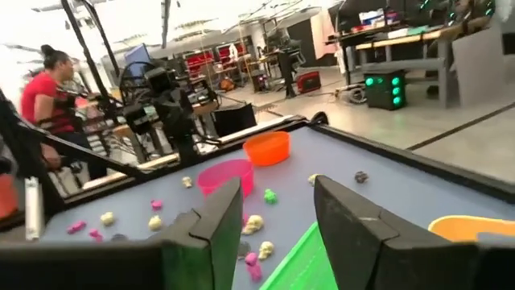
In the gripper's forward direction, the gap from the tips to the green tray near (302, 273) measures 4 inches.
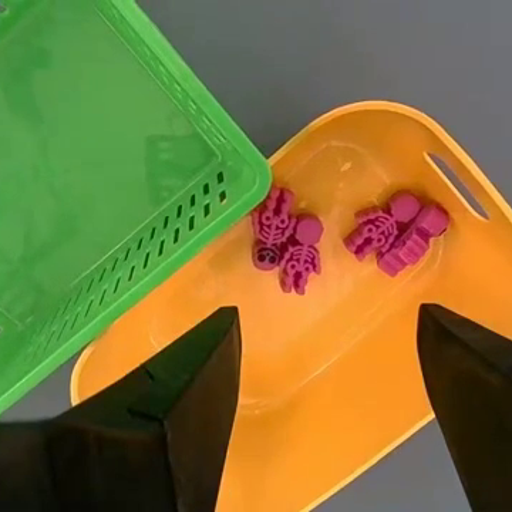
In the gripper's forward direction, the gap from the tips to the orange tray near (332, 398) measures 3 inches.
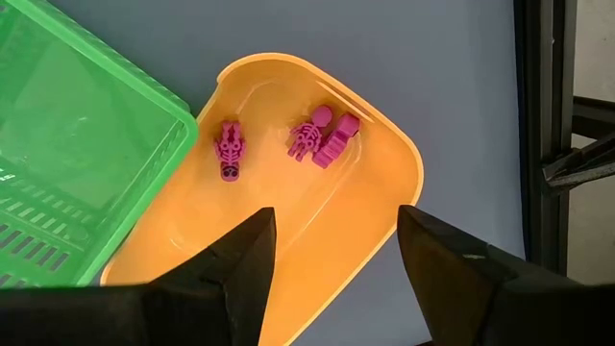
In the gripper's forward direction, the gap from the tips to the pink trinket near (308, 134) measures 3 inches.
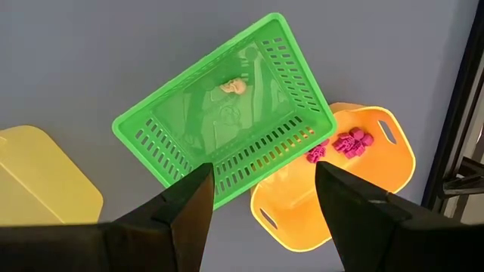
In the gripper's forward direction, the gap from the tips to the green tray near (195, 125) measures 6 inches.
